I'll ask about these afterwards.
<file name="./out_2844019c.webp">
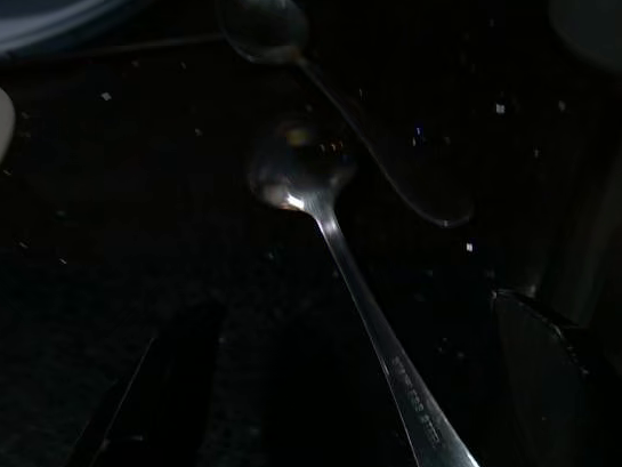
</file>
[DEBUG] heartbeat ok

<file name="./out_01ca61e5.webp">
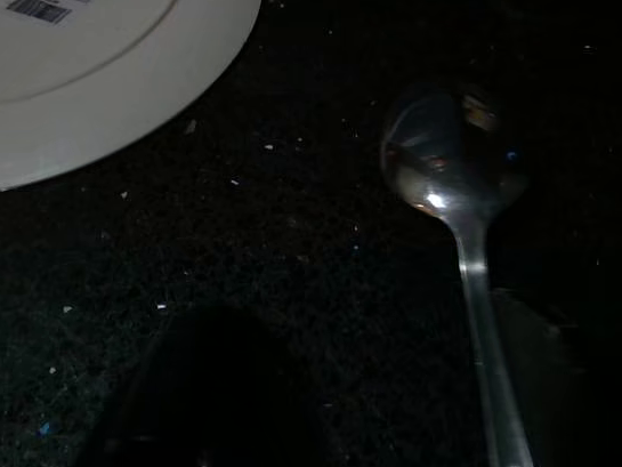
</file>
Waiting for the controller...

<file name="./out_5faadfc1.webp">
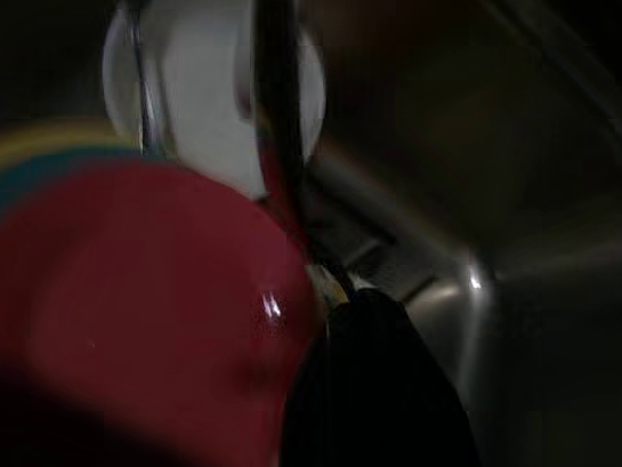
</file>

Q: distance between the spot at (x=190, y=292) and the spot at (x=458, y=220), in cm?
28.5
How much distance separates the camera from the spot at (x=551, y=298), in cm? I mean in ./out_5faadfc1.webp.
37.8
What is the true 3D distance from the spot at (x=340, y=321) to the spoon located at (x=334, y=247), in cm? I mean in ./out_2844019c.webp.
2.5
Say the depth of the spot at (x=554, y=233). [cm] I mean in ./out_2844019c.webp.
15.3
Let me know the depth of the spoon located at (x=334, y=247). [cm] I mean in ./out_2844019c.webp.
15.0
